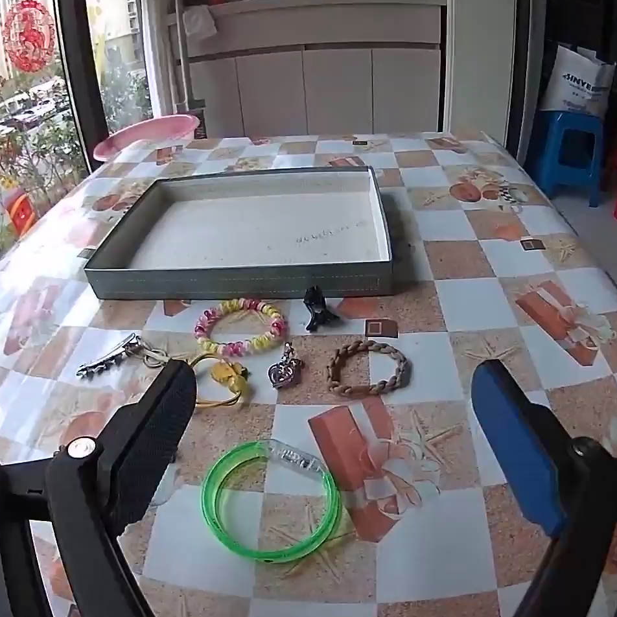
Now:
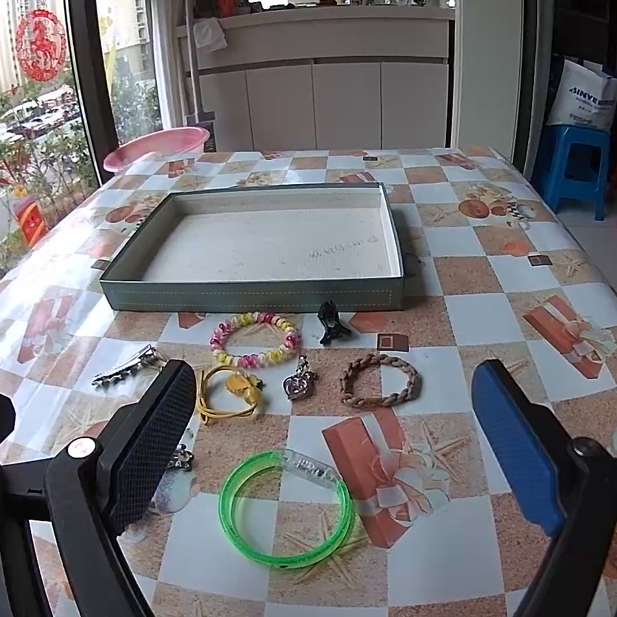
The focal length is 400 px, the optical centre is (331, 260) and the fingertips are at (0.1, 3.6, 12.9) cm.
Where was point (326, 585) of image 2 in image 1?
[313, 580]
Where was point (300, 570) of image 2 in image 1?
[286, 564]
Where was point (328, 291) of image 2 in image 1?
[315, 277]
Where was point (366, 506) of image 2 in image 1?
[354, 498]
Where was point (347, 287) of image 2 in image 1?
[334, 272]
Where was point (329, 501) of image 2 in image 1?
[315, 493]
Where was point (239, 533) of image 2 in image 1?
[223, 526]
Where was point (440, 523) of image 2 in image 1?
[430, 516]
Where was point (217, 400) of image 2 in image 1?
[201, 389]
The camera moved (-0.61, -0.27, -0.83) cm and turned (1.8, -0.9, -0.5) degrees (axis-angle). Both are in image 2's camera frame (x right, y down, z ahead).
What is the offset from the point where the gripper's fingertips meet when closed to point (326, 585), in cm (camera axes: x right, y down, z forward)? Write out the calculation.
Match in image 1: (313, 580)
Lens distortion: too large to triangulate
Depth by eye ≈ 16.0 cm
Right of the camera ≈ -0.3 cm
Down from the camera ≈ 17.3 cm
Offset = (right, down, depth) − fingertips = (-0.3, 17.3, 16.0) − (0.1, 3.6, 12.9) = (-0.4, 13.7, 3.1) cm
Between the fingers? no
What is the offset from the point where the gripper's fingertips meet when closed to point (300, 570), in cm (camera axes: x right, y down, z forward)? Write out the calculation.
Match in image 1: (286, 564)
Lens distortion: too large to triangulate
Depth by eye ≈ 16.9 cm
Right of the camera ≈ -1.7 cm
Down from the camera ≈ 16.9 cm
Offset = (right, down, depth) − fingertips = (-1.7, 16.9, 16.9) − (0.1, 3.6, 12.9) = (-1.8, 13.3, 4.0) cm
Between the fingers? no
